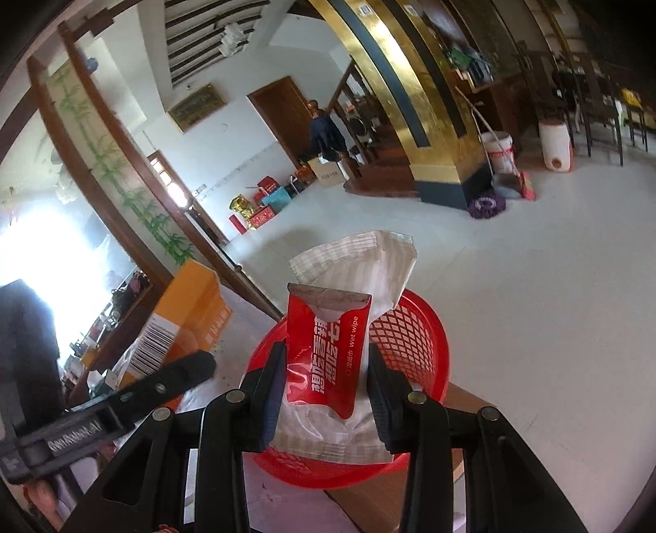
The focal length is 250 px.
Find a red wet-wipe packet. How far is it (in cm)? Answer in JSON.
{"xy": [326, 321], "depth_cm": 10.9}
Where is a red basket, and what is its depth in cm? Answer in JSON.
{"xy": [411, 339], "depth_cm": 23.4}
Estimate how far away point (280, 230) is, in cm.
320.8
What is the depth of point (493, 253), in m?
1.15
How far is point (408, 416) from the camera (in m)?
0.08
